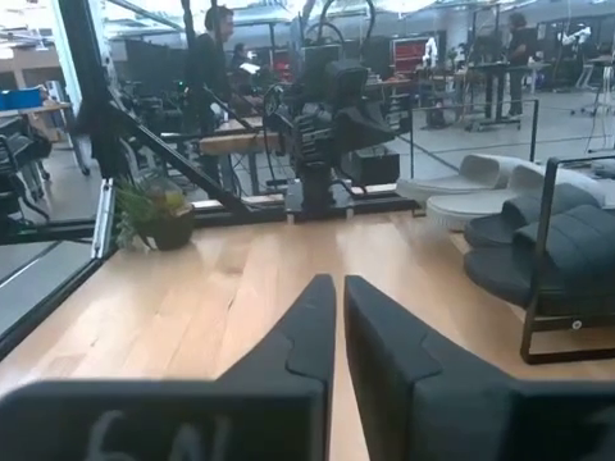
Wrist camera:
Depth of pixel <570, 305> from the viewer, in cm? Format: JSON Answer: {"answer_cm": 33.7}
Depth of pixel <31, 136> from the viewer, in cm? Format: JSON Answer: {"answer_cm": 87.8}
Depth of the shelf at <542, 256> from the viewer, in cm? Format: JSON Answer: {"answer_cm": 32.2}
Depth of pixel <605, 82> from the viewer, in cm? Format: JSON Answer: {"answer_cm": 425.6}
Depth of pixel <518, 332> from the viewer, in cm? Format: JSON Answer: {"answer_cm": 39.5}
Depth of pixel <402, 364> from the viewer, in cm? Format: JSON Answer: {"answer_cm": 6.8}
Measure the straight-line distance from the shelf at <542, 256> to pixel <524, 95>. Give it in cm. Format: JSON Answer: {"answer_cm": 501.6}
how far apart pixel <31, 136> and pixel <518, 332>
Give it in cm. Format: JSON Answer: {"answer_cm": 97.3}
